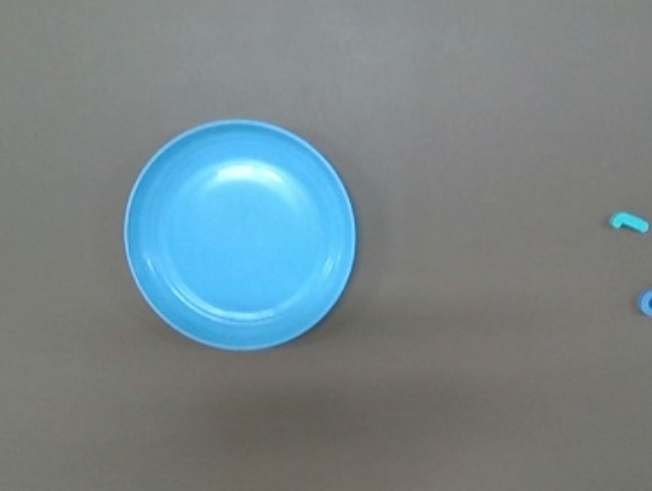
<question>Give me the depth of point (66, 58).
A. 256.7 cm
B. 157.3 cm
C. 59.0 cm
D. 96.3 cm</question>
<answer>C.</answer>
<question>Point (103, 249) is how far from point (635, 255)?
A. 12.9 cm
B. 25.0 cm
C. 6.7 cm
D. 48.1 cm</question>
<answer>D.</answer>
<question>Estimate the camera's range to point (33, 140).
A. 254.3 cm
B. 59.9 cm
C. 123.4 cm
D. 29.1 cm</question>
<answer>B.</answer>
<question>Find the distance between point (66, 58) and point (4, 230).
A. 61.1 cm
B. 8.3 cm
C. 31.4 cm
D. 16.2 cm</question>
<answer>D.</answer>
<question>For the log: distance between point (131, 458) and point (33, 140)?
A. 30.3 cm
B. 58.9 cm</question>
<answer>A.</answer>
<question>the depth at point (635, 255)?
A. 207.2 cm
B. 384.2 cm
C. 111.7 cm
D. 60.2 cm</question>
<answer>D.</answer>
